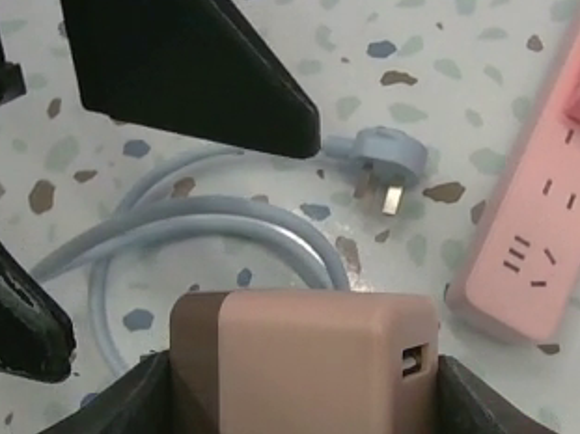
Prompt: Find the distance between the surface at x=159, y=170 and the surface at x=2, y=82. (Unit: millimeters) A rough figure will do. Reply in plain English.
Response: Between the surface at x=159, y=170 and the surface at x=2, y=82, the distance is 190 mm.

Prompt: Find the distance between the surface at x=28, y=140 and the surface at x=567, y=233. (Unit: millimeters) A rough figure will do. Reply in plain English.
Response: Between the surface at x=28, y=140 and the surface at x=567, y=233, the distance is 294 mm.

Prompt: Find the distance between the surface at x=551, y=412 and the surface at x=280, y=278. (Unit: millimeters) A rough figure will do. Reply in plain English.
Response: Between the surface at x=551, y=412 and the surface at x=280, y=278, the distance is 140 mm.

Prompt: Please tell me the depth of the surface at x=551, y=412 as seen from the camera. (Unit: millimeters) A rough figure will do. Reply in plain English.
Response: The depth of the surface at x=551, y=412 is 310 mm.

